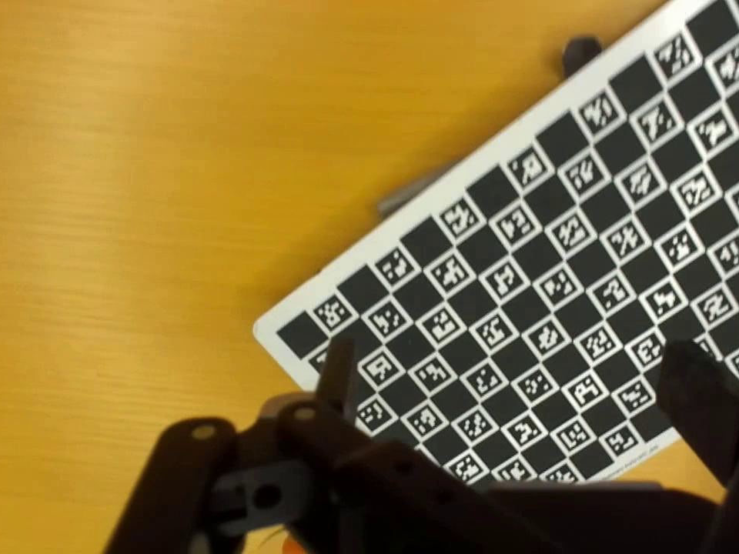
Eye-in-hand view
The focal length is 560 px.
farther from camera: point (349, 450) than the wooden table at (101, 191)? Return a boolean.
False

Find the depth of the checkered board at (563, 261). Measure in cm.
Roughly 28.1 centimetres.

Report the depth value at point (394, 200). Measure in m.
Roughly 0.285 metres.

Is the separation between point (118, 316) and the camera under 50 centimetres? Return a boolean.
True

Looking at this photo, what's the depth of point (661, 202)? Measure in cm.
Roughly 27.1 centimetres.

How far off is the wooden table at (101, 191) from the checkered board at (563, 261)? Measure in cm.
Roughly 24.2 centimetres.

